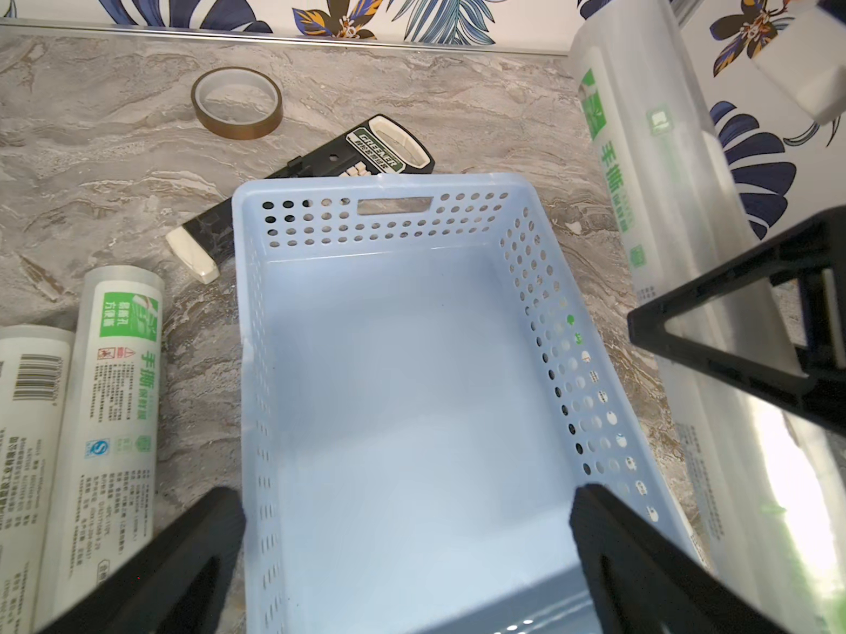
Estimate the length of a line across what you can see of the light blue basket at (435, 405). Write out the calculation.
Real size ≈ 26.0 cm
Edges: (243, 418), (629, 405)
Size in the image = √((629 - 243)² + (418 - 405)²) = 386 px
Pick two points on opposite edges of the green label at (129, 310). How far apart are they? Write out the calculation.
Real size ≈ 2.8 cm
Edges: (128, 336), (131, 293)
Size in the image = √((131 - 128)² + (336 - 293)²) = 43 px
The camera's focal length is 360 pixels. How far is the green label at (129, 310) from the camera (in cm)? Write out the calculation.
Distance from the camera = focal length × real size / size in the image = 360 × 2.8 / 43 = 23.4 cm
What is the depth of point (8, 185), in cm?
31.1
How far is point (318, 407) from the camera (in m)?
0.28
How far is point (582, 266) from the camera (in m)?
0.41
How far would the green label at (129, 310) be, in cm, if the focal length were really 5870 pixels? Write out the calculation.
Distance from the camera = focal length × real size / size in the image = 5870 × 2.8 / 43 = 382.2 cm
